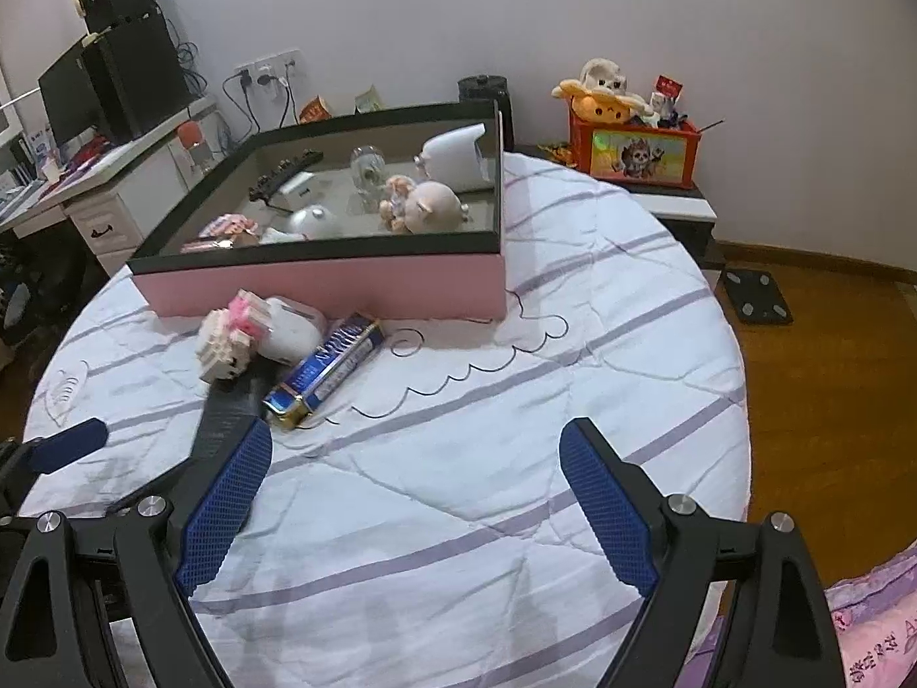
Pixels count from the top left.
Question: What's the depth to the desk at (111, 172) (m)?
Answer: 0.814 m

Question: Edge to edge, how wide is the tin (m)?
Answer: 0.022 m

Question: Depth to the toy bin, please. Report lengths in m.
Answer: 0.831 m

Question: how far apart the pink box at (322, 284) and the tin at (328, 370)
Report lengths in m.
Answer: 0.055 m

